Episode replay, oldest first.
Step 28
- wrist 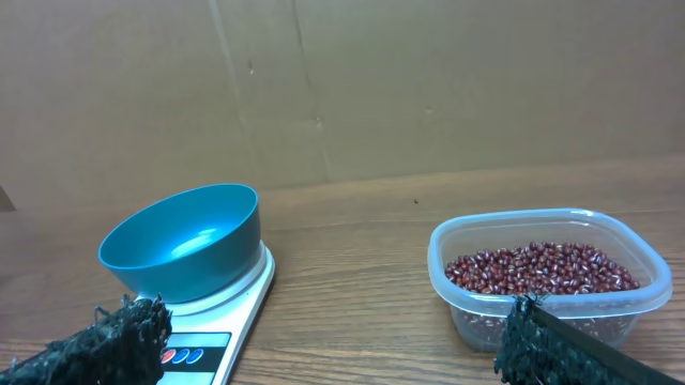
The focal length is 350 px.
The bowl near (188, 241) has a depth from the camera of 44 centimetres.
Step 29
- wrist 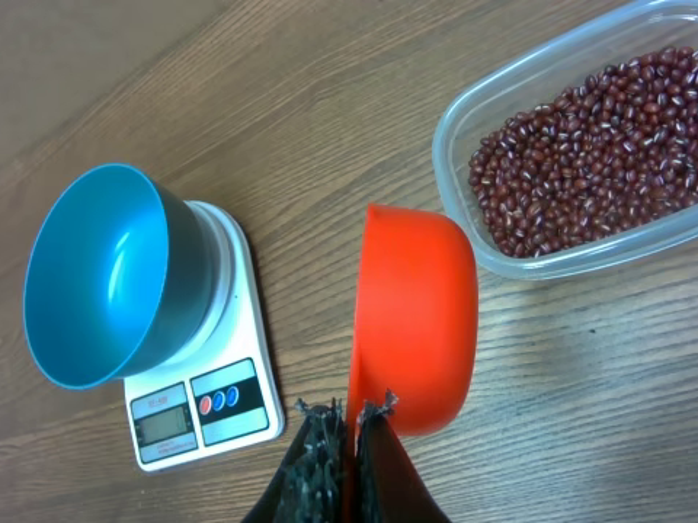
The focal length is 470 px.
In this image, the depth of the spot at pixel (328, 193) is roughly 39 centimetres.
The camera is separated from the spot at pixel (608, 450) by 26 centimetres.
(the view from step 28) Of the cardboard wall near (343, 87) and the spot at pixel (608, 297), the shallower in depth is the spot at pixel (608, 297).
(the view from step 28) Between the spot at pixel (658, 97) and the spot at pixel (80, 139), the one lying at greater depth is the spot at pixel (80, 139).
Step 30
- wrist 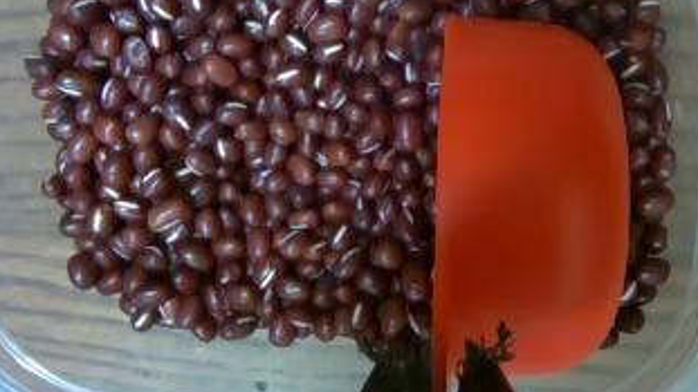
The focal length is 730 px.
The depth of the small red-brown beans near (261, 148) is 17 centimetres.
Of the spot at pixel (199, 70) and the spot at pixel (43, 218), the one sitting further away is the spot at pixel (43, 218).
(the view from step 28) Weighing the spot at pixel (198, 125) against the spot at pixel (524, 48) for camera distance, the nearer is the spot at pixel (524, 48).
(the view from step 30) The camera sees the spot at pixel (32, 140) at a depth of 22 centimetres.
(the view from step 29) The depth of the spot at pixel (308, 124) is 41 centimetres.
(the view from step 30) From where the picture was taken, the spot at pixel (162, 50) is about 16 centimetres away.
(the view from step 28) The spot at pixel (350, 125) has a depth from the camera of 60 centimetres.
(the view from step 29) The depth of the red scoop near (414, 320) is 10 centimetres.
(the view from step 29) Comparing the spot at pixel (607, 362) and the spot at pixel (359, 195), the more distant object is the spot at pixel (359, 195).
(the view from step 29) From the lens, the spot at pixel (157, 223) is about 41 centimetres away.
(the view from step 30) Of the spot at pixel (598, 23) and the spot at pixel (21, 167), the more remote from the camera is the spot at pixel (21, 167).
